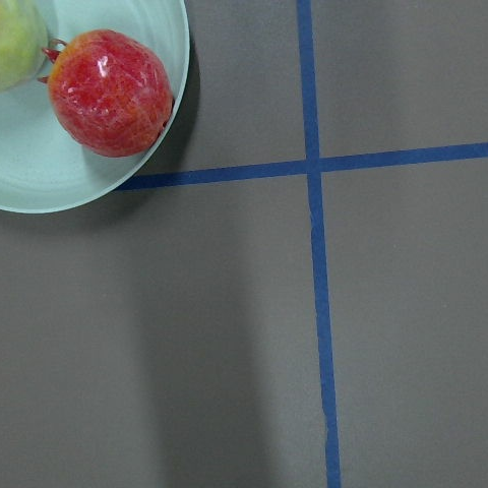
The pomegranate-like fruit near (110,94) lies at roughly 28 centimeters from the camera.
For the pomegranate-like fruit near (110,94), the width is 7 centimeters.
